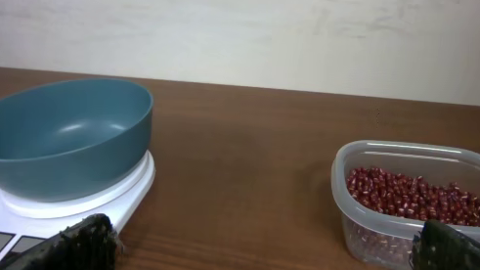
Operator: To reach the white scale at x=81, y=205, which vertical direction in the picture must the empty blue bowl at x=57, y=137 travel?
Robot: Down.
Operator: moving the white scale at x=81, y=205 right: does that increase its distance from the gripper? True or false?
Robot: False.
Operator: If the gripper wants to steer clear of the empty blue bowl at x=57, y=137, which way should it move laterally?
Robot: Right.
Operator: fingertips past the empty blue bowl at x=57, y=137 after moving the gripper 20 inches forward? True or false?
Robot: True.
